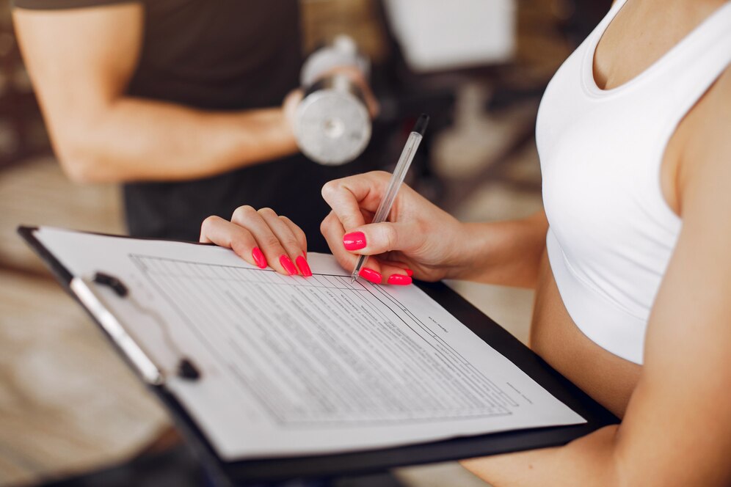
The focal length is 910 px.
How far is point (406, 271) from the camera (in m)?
0.62
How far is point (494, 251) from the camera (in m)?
0.68
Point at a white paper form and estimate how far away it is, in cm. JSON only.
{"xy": [307, 352], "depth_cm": 49.8}
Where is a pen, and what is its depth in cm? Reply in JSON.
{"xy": [395, 180], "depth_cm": 60.6}
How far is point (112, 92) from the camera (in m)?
0.84
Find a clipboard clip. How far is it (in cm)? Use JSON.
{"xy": [123, 335], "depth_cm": 46.9}
